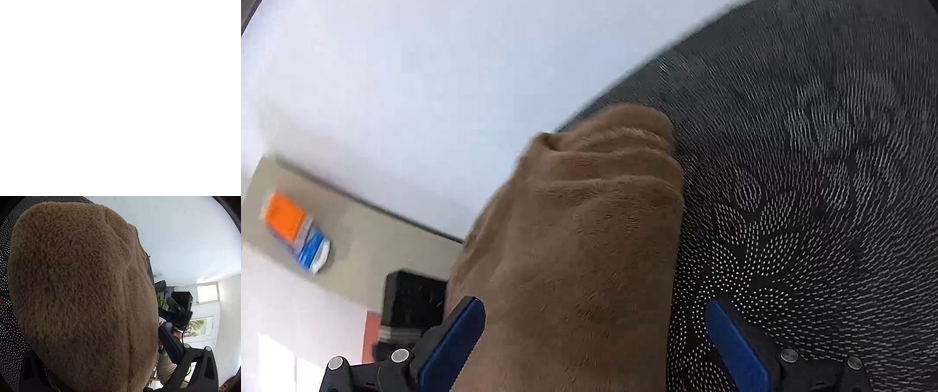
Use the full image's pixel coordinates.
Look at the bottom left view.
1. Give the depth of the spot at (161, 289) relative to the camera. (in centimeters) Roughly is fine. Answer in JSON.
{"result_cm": 121}
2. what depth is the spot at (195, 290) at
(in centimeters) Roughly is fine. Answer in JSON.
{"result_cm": 200}
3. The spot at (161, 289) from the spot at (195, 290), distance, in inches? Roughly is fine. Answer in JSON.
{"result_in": 72}
